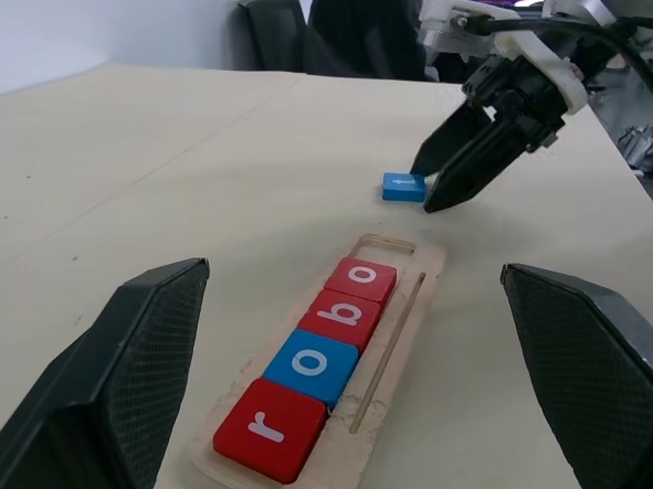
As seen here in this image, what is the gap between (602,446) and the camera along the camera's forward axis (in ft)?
0.218

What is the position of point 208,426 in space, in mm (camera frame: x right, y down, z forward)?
(-43, 67, 158)

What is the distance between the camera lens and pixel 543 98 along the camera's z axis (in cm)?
24.3

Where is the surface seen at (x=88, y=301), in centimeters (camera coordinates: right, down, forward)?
(-12.8, 3.1, 23.3)

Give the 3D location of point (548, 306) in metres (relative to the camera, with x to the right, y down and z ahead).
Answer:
(0.043, 0.012, 0.083)

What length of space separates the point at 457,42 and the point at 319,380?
221 millimetres

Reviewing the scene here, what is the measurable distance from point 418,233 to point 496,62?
0.372 ft

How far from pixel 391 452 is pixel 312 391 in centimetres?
3.8

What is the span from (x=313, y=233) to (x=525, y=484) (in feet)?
0.619

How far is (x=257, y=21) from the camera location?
1.142 metres

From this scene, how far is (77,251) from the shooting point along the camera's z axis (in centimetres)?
27.7

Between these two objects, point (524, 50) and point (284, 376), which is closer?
point (284, 376)

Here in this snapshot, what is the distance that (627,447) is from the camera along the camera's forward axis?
0.203 feet

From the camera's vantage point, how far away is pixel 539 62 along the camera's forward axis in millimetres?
240

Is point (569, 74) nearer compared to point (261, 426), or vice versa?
point (261, 426)

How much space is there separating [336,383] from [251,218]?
0.562 feet

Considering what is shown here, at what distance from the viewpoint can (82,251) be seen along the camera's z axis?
10.89 inches

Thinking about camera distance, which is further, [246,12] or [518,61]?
[246,12]

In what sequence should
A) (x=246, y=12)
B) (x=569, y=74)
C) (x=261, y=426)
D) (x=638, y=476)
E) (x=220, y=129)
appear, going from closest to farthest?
(x=638, y=476) < (x=261, y=426) < (x=569, y=74) < (x=220, y=129) < (x=246, y=12)

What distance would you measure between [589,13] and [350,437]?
259 millimetres

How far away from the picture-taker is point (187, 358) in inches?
3.38

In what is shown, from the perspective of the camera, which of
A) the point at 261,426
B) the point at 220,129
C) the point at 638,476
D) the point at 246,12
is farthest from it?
the point at 246,12

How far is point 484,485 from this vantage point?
0.482ft
